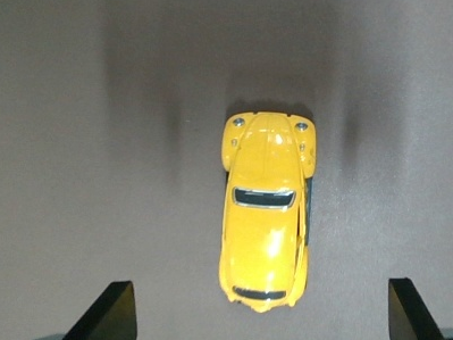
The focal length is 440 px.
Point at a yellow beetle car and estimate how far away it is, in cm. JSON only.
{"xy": [268, 147], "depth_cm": 19.2}
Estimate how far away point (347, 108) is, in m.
0.22
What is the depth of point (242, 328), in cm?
23.8
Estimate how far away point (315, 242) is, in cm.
23.1
